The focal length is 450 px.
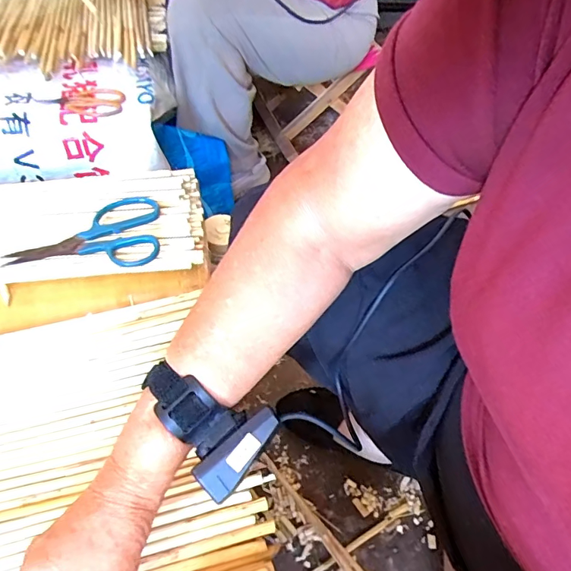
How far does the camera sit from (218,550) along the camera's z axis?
35.3 centimetres

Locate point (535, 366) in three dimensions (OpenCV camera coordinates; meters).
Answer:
(0.117, 0.038, 0.211)

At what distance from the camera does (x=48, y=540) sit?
27.4cm

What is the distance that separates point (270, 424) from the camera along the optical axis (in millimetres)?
320

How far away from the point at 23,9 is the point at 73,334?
667 millimetres

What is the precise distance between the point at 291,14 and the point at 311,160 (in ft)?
1.844

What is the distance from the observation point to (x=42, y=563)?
10.39 inches

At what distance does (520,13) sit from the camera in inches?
6.85

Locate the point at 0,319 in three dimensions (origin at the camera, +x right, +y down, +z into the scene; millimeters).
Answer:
(-305, 36, 482)

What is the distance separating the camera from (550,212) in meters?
0.194

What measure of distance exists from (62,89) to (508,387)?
0.686 m

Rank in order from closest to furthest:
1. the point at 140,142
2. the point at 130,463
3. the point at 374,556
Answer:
1. the point at 130,463
2. the point at 374,556
3. the point at 140,142

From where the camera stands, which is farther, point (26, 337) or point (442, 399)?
point (26, 337)

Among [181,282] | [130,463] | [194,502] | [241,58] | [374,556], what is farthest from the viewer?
[241,58]

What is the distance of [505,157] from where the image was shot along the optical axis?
20.6 cm

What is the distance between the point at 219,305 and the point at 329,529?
0.430 meters

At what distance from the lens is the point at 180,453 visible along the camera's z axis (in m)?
0.298

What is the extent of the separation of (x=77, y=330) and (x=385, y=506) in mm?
467

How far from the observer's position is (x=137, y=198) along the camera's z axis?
1.849ft

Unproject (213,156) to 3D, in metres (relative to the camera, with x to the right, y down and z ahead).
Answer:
(-0.131, -0.236, 0.825)

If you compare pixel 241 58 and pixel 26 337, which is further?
pixel 241 58

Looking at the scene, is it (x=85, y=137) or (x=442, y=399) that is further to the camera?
(x=85, y=137)

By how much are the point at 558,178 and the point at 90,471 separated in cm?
39.6
